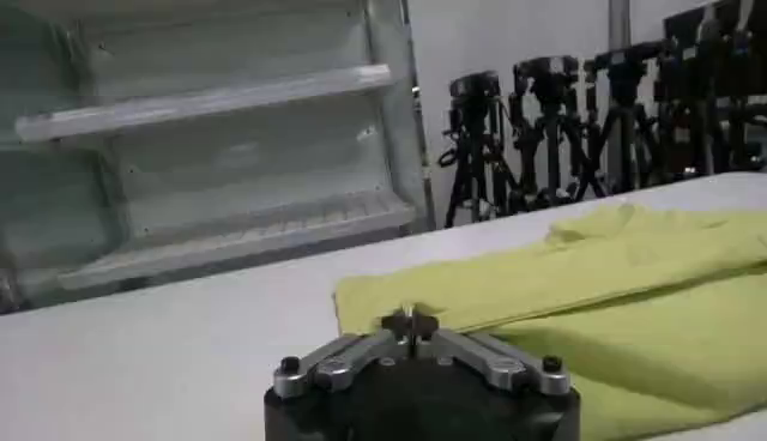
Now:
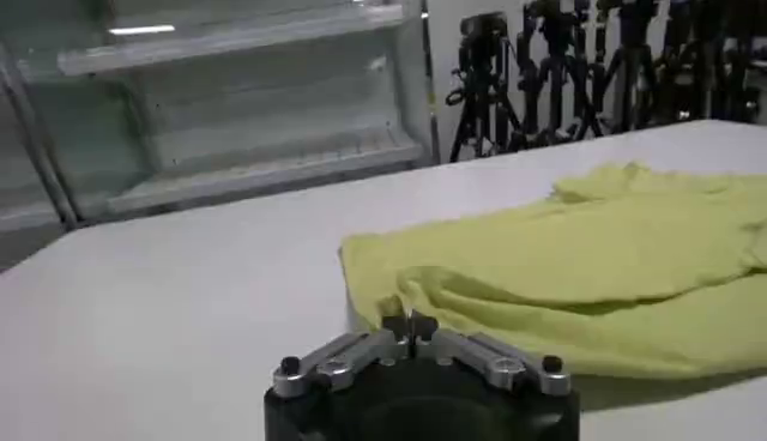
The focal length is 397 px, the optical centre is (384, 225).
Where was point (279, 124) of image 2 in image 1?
[263, 189]
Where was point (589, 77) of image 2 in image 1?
[584, 136]
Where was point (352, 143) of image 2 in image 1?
[342, 208]
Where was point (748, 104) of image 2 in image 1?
[753, 159]
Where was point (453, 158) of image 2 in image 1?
[449, 222]
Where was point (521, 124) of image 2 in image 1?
[519, 184]
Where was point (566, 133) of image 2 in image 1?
[566, 192]
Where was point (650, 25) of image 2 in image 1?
[640, 84]
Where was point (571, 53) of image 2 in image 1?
[563, 112]
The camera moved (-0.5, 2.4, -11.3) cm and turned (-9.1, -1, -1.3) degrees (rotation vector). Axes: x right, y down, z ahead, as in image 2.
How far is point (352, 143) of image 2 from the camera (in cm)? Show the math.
In image 1: (342, 208)
Lens distortion: small
With the camera's turn undone = (342, 208) rotated by (9.1, 1, 1.3) degrees = (349, 143)
Disparity in x = 349 - 352 = -3 px, too small to triangulate
Depth ≈ 131.6 cm
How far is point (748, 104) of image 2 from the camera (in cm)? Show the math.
In image 1: (753, 159)
Lens distortion: small
With the camera's turn undone = (753, 159) rotated by (9.1, 1, 1.3) degrees = (783, 99)
Disparity in x = 783 - 748 = 35 px
Pixels from centre = 783 - 384 = 399 px
Depth = (focal length * move right - pixels from centre * move ahead) / disparity = (397 * (-0.5) - 399 * (-11.3)) / 35 = (-198.5 - (-4508.7)) / 35 = 4310.2 / 35 = 123.1 cm
